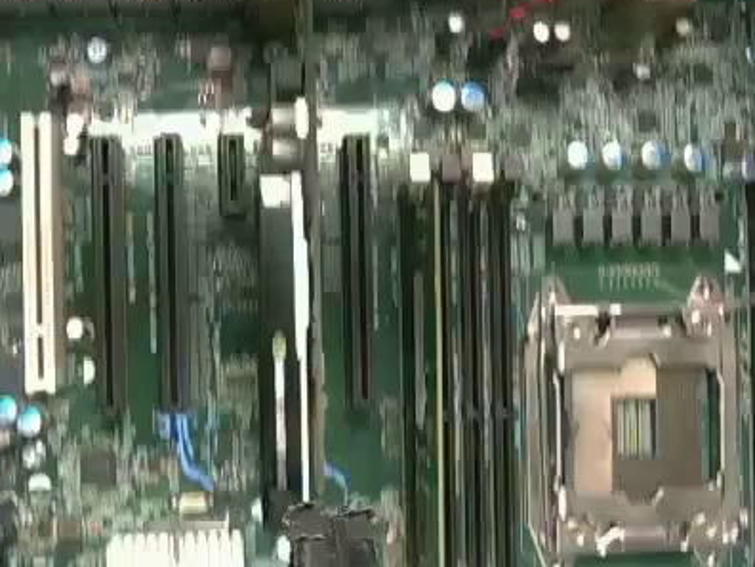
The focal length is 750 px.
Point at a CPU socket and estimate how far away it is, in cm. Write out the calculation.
Position in the image: (630, 384)
Edge pixels: (626, 304), (637, 552)
Size in pixels = sqrt((637 - 626)^2 + (552 - 304)^2) = 248 px
Real size: about 8.4 cm
Depth = focal length * real size / size in pixels = 750 * 8.4 / 248 = 25.4 cm
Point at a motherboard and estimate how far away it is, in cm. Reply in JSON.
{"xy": [445, 289], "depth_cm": 24.9}
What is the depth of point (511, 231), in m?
0.252
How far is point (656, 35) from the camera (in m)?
0.257
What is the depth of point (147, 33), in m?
0.246
